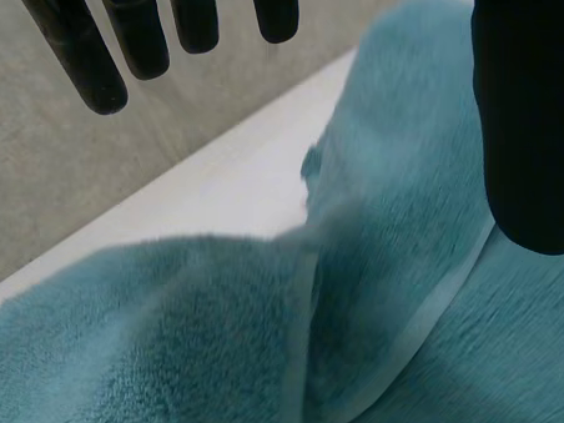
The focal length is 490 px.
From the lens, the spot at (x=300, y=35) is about 0.743 meters away.
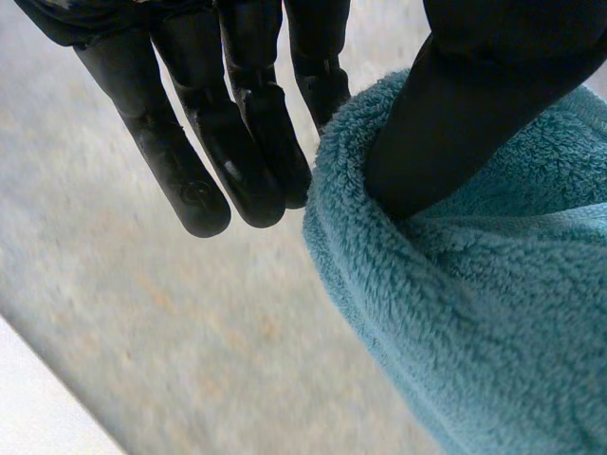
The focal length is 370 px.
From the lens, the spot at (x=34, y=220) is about 0.730 meters away.
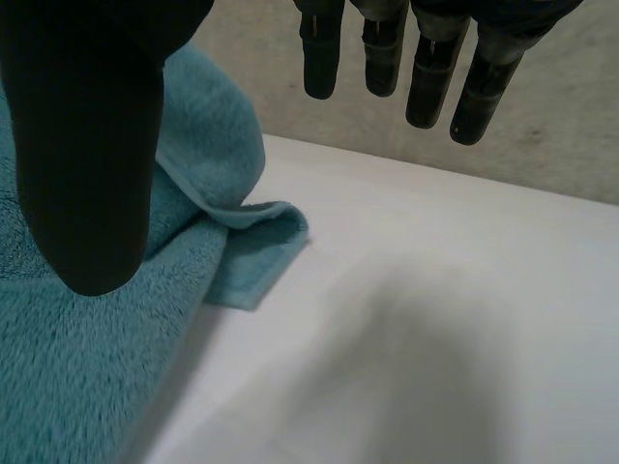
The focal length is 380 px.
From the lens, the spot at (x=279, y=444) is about 0.153 meters away.
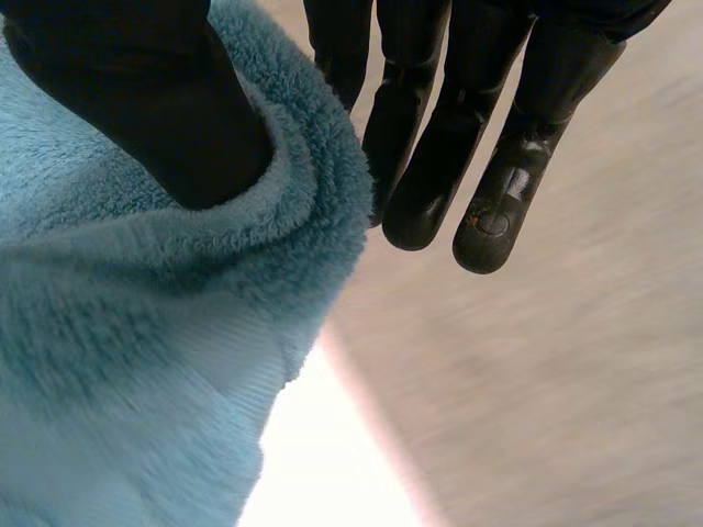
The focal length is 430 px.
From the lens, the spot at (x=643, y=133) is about 0.475 meters away.
